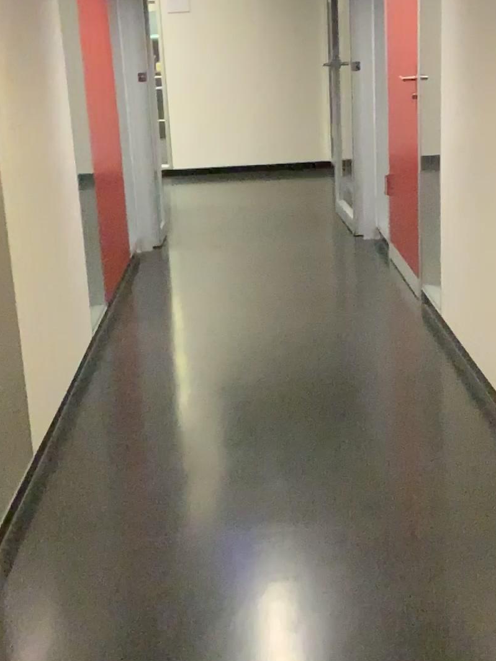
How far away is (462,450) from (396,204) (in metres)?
2.09

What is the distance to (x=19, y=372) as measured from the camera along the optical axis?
2896mm

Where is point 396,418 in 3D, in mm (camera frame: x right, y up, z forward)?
(503, -296, 3362)

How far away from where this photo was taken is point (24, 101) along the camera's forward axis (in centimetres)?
321

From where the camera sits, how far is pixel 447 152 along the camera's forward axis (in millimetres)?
3492

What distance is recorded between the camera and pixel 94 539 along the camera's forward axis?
269 centimetres

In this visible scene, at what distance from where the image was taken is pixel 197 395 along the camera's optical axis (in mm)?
3695

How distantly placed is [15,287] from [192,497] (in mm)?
792

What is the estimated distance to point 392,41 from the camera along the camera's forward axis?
193 inches

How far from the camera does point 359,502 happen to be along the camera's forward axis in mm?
2815

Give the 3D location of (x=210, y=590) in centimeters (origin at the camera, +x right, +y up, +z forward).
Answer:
(-9, -62, 241)

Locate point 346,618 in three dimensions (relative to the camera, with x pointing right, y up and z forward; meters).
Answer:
(0.22, -0.65, 2.27)

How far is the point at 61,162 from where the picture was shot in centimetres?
381

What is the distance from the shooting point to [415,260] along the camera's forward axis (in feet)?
15.4
